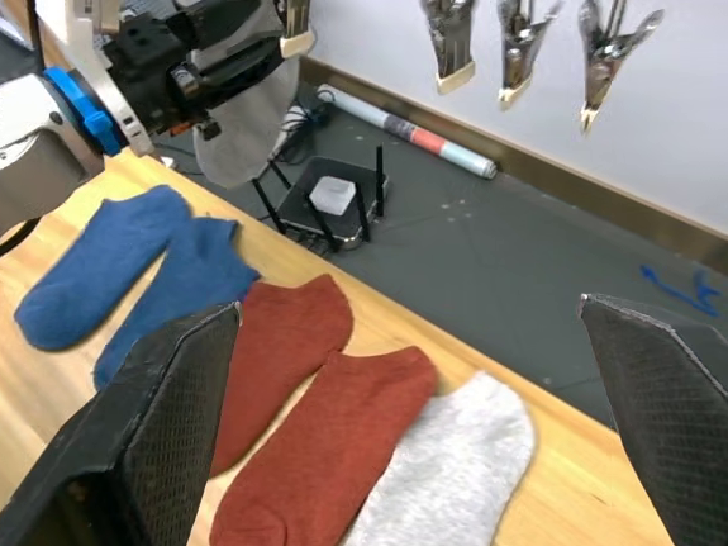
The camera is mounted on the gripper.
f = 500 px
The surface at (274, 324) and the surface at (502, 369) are 17.3 cm apart.
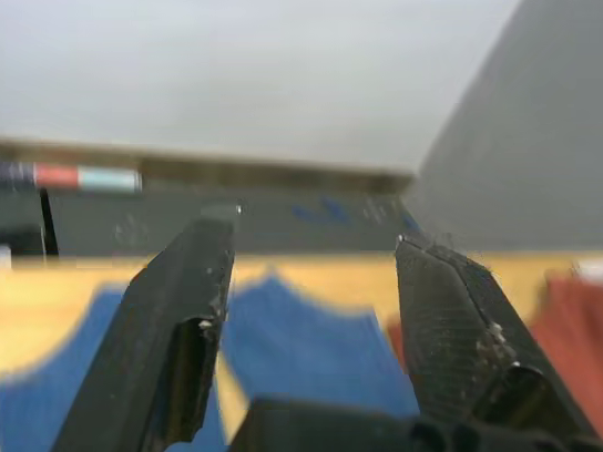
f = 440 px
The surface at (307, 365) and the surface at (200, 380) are 17.7 cm apart.
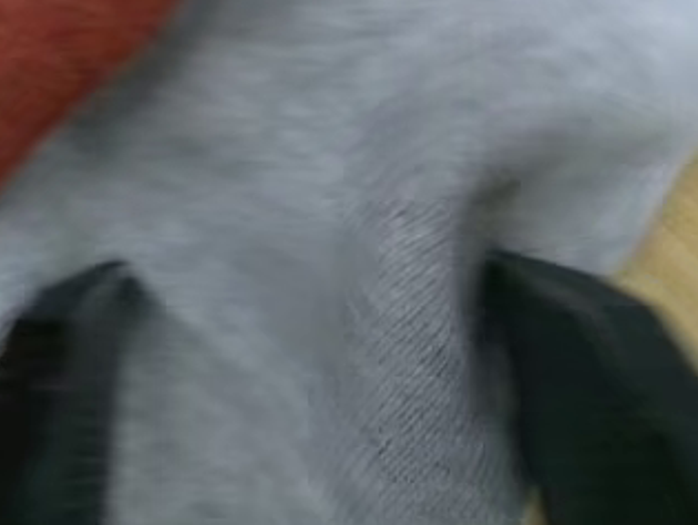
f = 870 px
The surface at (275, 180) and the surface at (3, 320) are 3.4 cm apart.
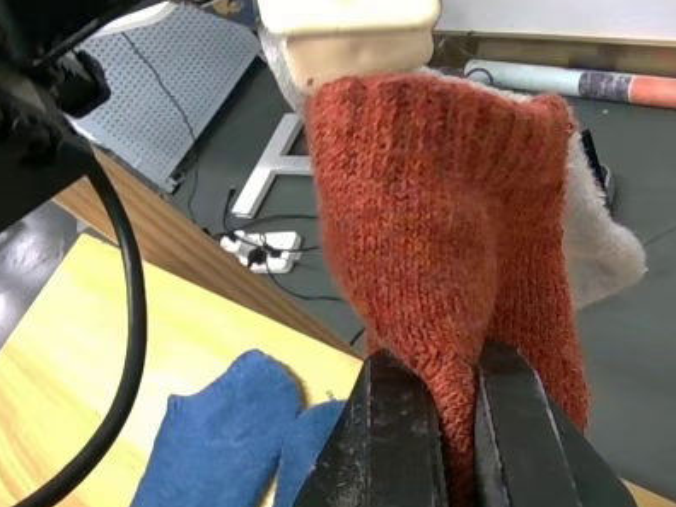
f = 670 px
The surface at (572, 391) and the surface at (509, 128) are 4.8 cm apart.
